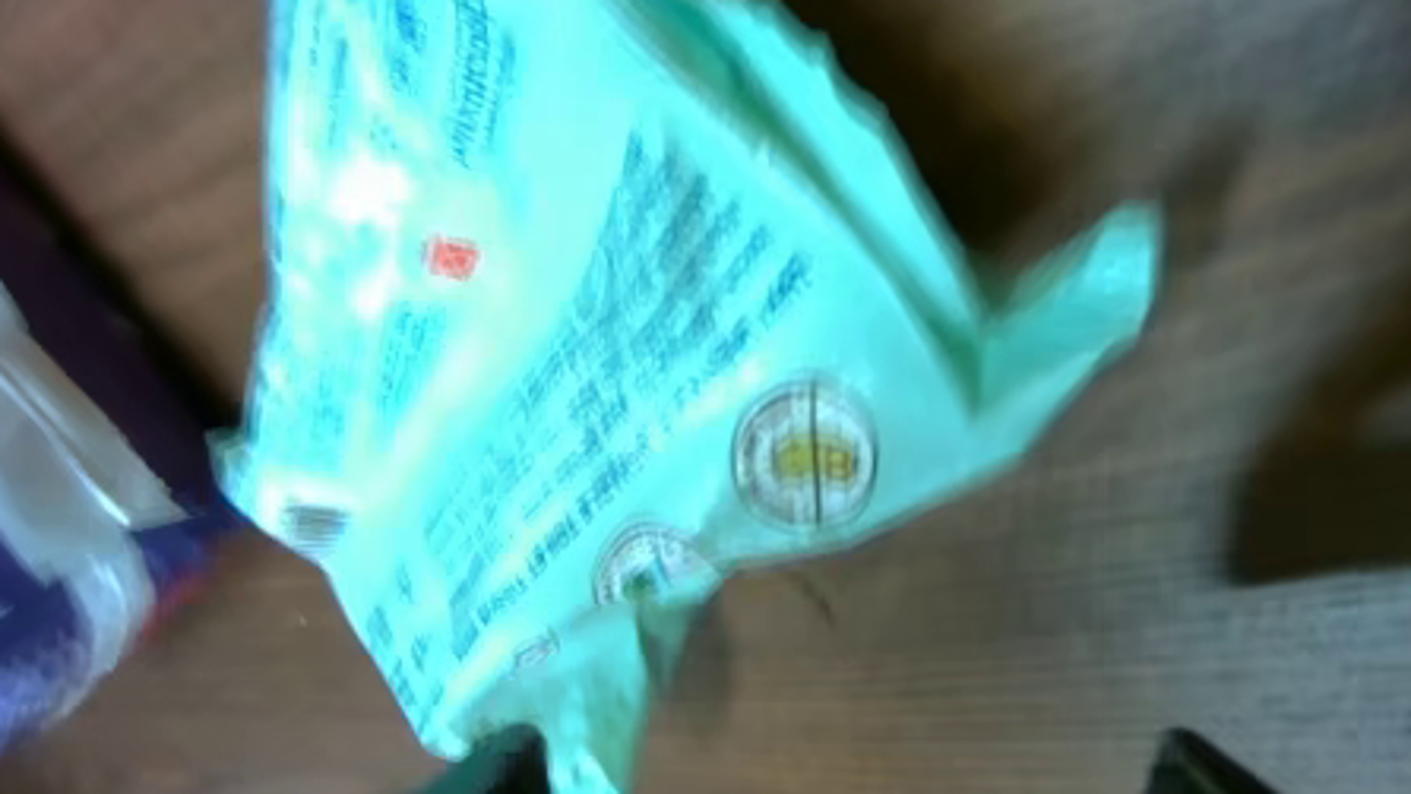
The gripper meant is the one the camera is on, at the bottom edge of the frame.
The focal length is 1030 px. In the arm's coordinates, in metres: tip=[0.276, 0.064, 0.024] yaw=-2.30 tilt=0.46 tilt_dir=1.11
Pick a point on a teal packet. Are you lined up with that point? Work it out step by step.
Teal packet: pixel (643, 362)
Where the gripper would land: (973, 560)
Offset right in the picture ≈ -0.021 m
Offset up in the picture ≈ 0.037 m
Picture right, in the arm's axes = (cos(yaw), sin(yaw)) = (cos(-2.30), sin(-2.30)) = (-0.666, -0.746)
Picture up, in the arm's axes = (-sin(yaw), cos(yaw)) = (0.746, -0.666)
Move = offset right · picture right + offset up · picture up = -0.021 · (-0.666, -0.746) + 0.037 · (0.746, -0.666) = (0.042, -0.009) m
Goal = tip + move = (0.276, 0.064) + (0.042, -0.009) = (0.318, 0.055) m
Length of the move = √(0.042² + (-0.009)²) = 0.043 m
Lined up (within 0.02 m)? 0.043 ≥ 0.02, so no
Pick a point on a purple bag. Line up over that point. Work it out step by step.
Purple bag: pixel (33, 510)
Where the gripper would land: (973, 560)
Offset right in the picture ≈ -0.140 m
Offset up in the picture ≈ -0.016 m (measured parallel to the ground, though from here the point appears above the landing spot)
Picture right, in the arm's axes = (cos(yaw), sin(yaw)) = (cos(-2.30), sin(-2.30)) = (-0.666, -0.746)
Picture up, in the arm's axes = (-sin(yaw), cos(yaw)) = (0.746, -0.666)
Move = offset right · picture right + offset up · picture up = -0.140 · (-0.666, -0.746) + (-0.016) · (0.746, -0.666) = (0.081, 0.115) m
Goal = tip + move = (0.276, 0.064) + (0.081, 0.115) = (0.357, 0.179) m
Length of the move = √(0.081² + 0.115²) = 0.141 m
Already lined up (within 0.02 m)? 0.141 ≥ 0.02, so no
